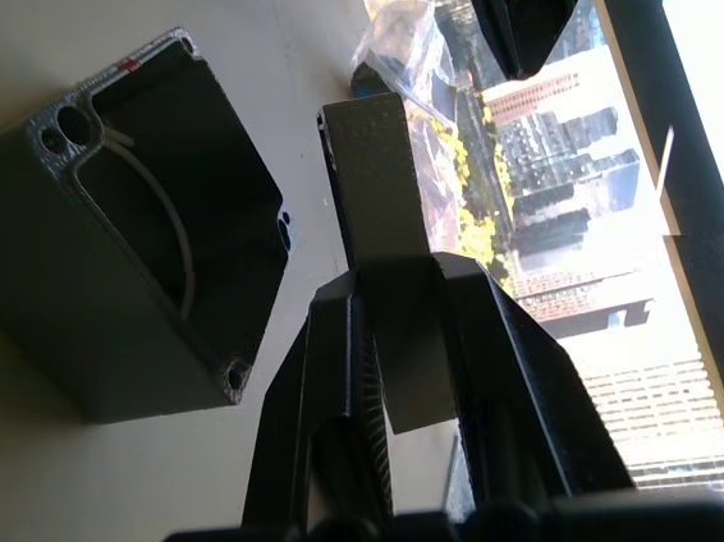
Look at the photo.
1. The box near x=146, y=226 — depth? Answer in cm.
Close to 15 cm.
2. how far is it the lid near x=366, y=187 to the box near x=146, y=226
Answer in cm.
About 8 cm apart.
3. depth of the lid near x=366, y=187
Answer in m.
The camera is 0.09 m from the lid near x=366, y=187.
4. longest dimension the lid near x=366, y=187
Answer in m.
Roughly 0.07 m at its longest.
